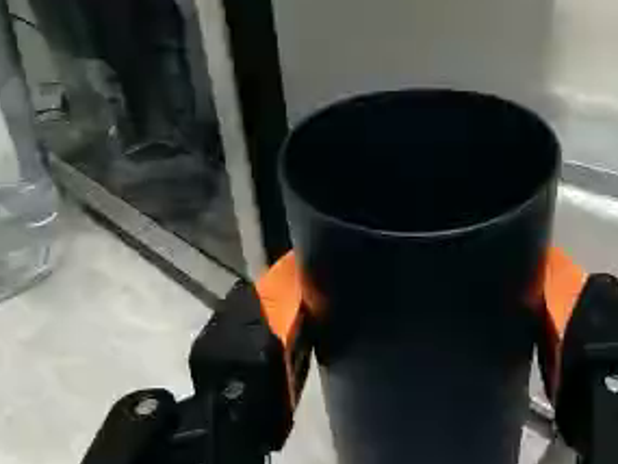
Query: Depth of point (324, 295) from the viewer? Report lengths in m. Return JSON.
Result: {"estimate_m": 0.134}
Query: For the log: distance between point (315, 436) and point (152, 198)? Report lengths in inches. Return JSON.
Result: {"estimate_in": 9.4}
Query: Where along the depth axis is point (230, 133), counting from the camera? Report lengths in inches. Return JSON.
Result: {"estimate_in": 11.4}
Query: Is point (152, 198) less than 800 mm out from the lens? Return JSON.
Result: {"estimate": true}
